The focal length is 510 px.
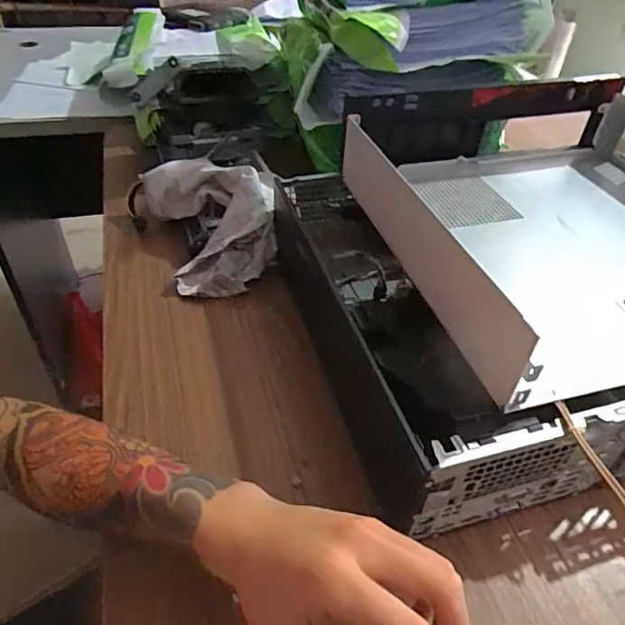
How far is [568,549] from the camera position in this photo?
1.209ft

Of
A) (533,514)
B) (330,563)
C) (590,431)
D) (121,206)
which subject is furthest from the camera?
(121,206)

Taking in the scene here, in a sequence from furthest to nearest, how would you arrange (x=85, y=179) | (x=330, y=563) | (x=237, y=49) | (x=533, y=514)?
(x=85, y=179)
(x=237, y=49)
(x=533, y=514)
(x=330, y=563)

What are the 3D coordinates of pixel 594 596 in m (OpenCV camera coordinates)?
(0.191, 0.192, 0.345)

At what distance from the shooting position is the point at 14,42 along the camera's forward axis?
1398mm

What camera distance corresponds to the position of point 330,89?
62.5 cm

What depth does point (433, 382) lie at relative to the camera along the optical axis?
378 millimetres

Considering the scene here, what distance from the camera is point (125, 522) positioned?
334 millimetres

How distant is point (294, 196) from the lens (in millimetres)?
586

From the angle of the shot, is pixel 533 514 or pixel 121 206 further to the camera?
pixel 121 206

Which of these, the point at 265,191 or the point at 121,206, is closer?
the point at 265,191

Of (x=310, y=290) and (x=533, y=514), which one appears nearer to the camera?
(x=533, y=514)

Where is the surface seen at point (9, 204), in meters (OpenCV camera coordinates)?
(-0.793, -0.282, 1.335)

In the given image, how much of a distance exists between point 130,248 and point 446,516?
0.49 m

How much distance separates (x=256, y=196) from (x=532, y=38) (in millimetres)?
416

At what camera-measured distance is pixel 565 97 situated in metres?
0.61

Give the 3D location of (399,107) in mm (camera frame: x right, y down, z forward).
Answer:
(112, -262, 654)

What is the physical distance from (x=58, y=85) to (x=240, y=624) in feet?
3.82

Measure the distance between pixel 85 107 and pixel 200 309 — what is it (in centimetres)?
61.5

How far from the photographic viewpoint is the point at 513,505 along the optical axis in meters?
0.37

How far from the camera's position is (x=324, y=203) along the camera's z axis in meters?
0.58

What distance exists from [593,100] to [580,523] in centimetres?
48.9

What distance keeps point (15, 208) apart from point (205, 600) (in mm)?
1337
